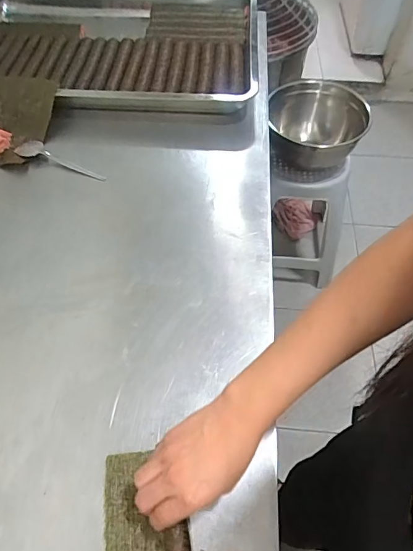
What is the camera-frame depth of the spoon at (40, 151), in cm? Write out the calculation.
Edge pixels: (13, 149), (104, 177)
Physical size across the view: about 15.3 cm
Size in the image = sqrt((104 - 13)^2 + (177 - 149)^2) = 95 px
Focal length: about 420 px
Distance from the camera = focal length * physical size / size in the image = 420 * 15.3 / 95 = 67.6 cm
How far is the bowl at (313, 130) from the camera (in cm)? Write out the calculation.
Edge pixels: (268, 123), (370, 123)
Physical size across the view: about 28.2 cm
Size in the image = 370 - 268 = 102 px
Distance from the camera = focal length * physical size / size in the image = 420 * 28.2 / 102 = 116.1 cm
